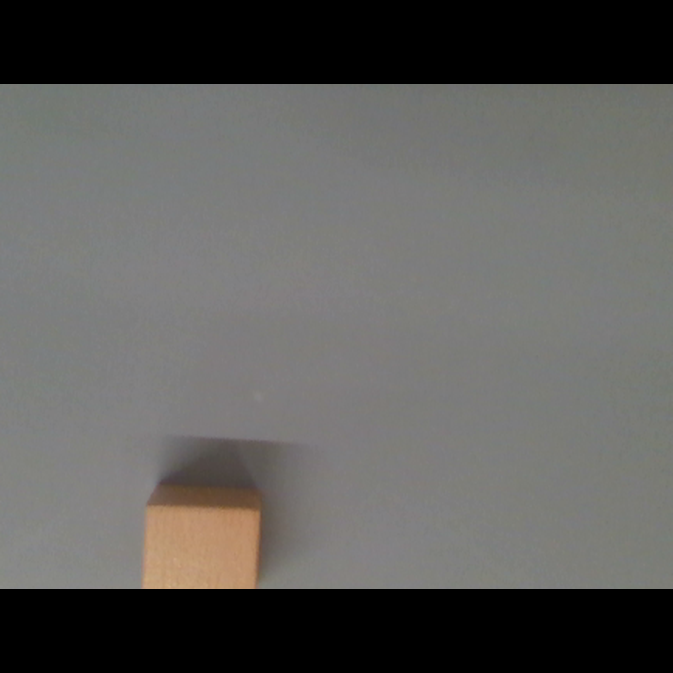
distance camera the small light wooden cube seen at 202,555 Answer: Around 358 mm.
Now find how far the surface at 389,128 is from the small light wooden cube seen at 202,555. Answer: 191 mm or so.
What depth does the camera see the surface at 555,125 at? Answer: 407 mm.
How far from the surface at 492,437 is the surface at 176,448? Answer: About 135 mm apart.
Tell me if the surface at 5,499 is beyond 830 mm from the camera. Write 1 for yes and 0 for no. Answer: 0
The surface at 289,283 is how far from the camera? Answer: It's roughly 399 mm from the lens.
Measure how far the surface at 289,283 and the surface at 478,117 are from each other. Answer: Around 105 mm, point to point.
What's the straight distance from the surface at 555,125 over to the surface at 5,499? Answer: Somewhere around 279 mm.
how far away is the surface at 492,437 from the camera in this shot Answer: The surface at 492,437 sits about 409 mm away.
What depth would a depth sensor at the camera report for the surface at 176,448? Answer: The surface at 176,448 sits about 397 mm away.
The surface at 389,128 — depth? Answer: Close to 401 mm.
